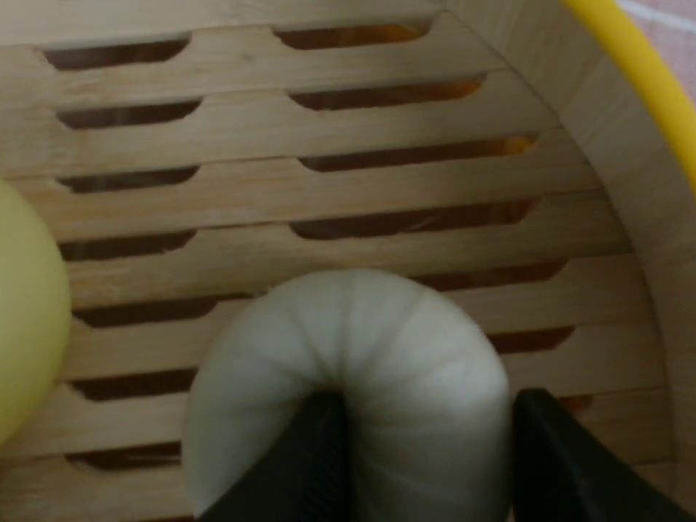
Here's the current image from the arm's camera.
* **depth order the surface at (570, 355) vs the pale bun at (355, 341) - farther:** surface at (570, 355)
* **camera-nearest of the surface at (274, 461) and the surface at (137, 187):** surface at (274, 461)
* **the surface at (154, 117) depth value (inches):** 6
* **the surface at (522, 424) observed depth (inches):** 4
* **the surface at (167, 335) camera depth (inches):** 6
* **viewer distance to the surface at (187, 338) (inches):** 6
